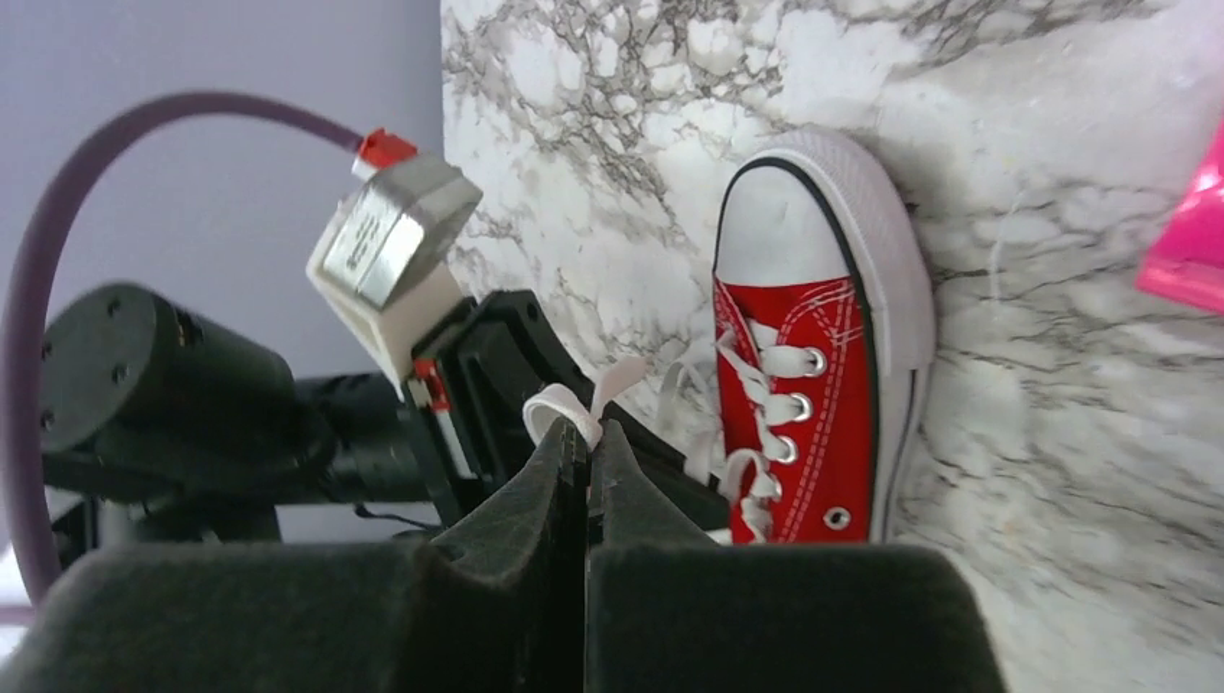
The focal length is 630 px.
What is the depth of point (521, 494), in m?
0.10
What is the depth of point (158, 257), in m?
0.56
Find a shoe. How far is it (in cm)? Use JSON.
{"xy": [822, 282], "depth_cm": 19.9}
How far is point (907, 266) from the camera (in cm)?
19.8
